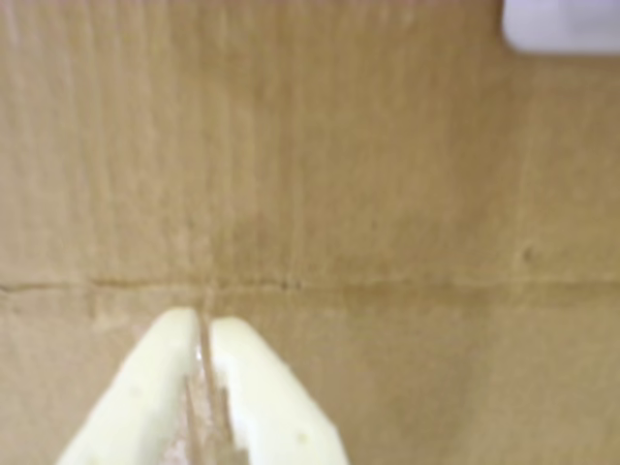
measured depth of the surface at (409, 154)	5.1 inches
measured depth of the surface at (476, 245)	5.4 inches
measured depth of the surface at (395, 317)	5.6 inches
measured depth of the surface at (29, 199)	5.2 inches
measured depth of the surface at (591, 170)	5.2 inches
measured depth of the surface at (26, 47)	4.9 inches
